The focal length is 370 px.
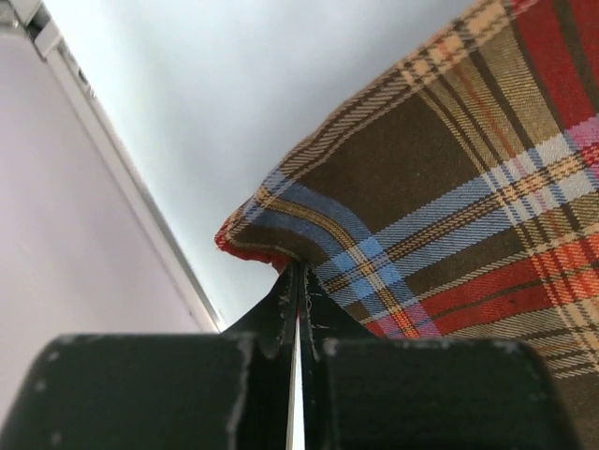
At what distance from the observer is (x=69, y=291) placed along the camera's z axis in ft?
0.665

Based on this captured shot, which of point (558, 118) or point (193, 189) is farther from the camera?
point (193, 189)

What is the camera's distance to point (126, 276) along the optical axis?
0.758 feet

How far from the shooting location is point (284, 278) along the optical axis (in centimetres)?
12.3

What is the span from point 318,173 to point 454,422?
9.7 centimetres

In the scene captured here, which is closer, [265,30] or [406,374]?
[406,374]

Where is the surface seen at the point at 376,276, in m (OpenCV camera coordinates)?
(0.026, 0.020, 0.130)

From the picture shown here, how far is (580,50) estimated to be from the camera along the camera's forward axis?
9.3 cm

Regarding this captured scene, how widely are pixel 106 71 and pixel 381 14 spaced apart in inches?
4.98

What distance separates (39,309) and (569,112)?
0.240 meters

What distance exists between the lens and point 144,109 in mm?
165

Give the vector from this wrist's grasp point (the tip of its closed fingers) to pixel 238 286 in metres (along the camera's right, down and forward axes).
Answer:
(-0.030, 0.014, 0.028)

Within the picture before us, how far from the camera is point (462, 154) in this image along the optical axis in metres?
0.109

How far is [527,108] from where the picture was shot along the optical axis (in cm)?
10.0

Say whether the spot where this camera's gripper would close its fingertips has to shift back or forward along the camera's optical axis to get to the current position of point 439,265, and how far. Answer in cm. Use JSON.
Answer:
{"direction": "back", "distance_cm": 2.7}

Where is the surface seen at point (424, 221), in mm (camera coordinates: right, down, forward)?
(39, 0, 118)

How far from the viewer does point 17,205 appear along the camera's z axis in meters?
0.197

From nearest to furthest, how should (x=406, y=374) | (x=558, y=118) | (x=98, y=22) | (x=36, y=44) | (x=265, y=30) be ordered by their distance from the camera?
(x=406, y=374), (x=558, y=118), (x=265, y=30), (x=98, y=22), (x=36, y=44)

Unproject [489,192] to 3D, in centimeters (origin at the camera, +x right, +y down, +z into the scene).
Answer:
(5.6, -0.8, 11.0)

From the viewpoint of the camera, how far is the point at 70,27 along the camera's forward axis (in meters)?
0.166

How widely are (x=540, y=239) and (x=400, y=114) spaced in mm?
57

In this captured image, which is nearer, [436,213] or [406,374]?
[406,374]

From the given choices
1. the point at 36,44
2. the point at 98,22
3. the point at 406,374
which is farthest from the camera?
the point at 36,44

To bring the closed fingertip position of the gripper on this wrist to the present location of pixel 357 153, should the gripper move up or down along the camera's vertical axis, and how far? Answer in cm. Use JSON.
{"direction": "up", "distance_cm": 3.9}

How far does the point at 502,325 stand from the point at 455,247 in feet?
0.108

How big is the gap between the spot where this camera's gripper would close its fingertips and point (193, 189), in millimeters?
62

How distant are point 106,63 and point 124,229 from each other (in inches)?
4.35
